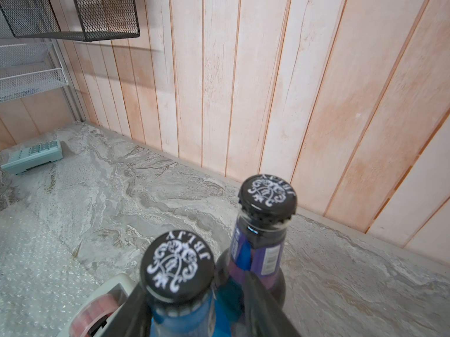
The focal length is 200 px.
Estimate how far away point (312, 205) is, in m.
0.36
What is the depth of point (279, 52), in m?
0.29
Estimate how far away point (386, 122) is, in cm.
25.4
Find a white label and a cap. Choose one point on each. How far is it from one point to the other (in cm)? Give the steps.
White label: pixel (271, 252), depth: about 10.3 cm
Cap: pixel (267, 195), depth: about 9.6 cm
Offset across the image: about 2.9 cm
Depth offset = 10.3 - 9.6 = 0.7 cm
Total distance = sqrt(offset across the image^2 + depth offset^2) = sqrt(2.9^2 + 0.7^2) = 3.0 cm
